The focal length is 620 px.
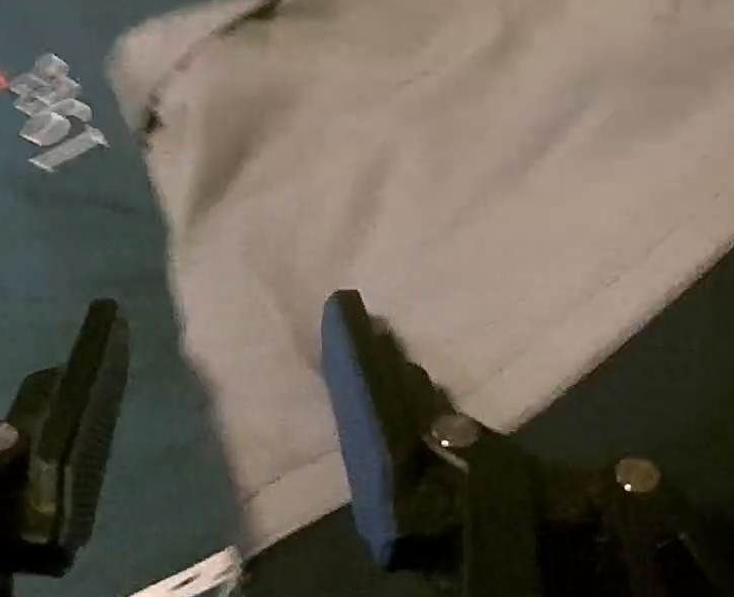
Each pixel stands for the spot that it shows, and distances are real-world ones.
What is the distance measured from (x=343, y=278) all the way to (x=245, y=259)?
0.027 m

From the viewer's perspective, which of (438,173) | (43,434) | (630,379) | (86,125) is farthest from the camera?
(86,125)

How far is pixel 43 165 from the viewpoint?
0.681ft

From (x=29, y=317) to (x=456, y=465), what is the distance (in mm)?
144

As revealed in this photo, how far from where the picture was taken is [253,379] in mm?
139

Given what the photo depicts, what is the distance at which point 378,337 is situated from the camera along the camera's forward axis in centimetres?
10.8

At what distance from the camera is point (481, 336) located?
0.130 metres

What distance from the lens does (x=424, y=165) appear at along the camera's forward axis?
15.2 cm

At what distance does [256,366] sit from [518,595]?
9.2 cm

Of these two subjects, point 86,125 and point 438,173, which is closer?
point 438,173

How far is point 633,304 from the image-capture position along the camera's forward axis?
124 millimetres

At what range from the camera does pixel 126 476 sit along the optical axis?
5.42 inches

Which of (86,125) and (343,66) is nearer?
(343,66)

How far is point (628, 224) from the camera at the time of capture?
130 millimetres

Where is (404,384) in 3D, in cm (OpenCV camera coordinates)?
(0.6, 1.4, 9.8)

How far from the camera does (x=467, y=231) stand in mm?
142

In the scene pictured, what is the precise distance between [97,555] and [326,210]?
3.95 inches

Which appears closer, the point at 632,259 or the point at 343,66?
the point at 632,259

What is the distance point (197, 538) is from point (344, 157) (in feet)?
0.327

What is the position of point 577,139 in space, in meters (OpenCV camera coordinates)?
(0.053, -0.036, 0.143)

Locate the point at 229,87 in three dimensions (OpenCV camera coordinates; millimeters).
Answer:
(-39, -61, 168)

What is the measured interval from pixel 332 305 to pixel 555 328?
4.8 cm

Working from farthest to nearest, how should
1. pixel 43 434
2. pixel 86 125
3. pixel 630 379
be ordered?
1. pixel 86 125
2. pixel 630 379
3. pixel 43 434
